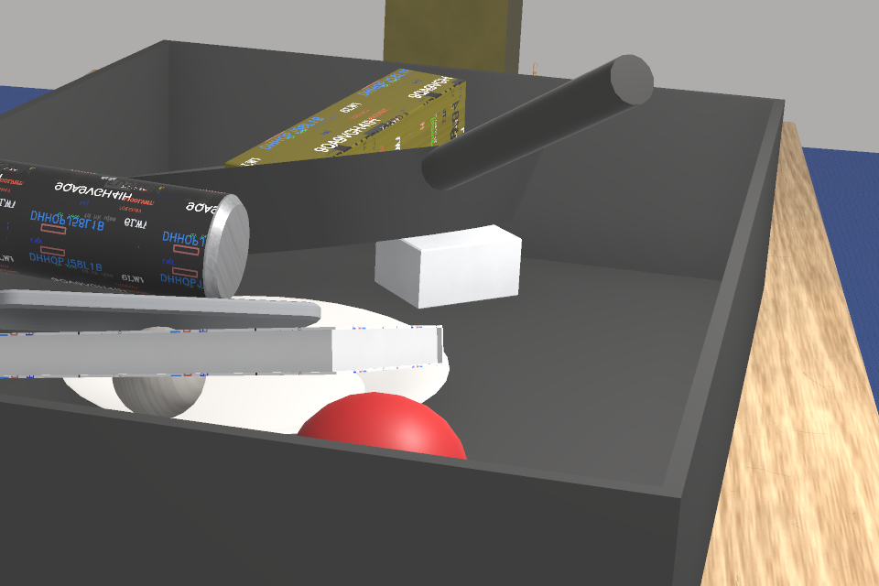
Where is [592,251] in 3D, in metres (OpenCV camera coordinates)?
(0.097, -0.026, 1.151)

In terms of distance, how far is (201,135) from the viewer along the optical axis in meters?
1.188

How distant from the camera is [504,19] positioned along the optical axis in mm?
3155

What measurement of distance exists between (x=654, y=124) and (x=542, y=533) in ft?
1.951

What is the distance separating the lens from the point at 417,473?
56.2 centimetres

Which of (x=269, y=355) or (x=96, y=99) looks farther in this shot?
(x=96, y=99)

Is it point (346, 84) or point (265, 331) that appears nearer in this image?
point (265, 331)

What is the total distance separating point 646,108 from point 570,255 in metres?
0.107

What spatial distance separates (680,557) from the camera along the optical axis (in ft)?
1.907

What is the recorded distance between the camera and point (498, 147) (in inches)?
33.01

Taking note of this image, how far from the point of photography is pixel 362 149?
0.994 m

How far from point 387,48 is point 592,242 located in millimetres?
2094

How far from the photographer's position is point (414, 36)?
3.184m

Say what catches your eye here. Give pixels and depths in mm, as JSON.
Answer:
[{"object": "pan", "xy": [419, 174], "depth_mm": 906}, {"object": "book", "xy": [220, 352], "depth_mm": 662}]

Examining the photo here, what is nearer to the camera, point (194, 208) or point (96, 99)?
point (194, 208)

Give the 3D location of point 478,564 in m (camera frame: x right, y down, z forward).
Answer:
(0.012, 0.085, 0.567)

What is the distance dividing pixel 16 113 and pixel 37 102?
0.029 metres

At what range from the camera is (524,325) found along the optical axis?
40.89 inches
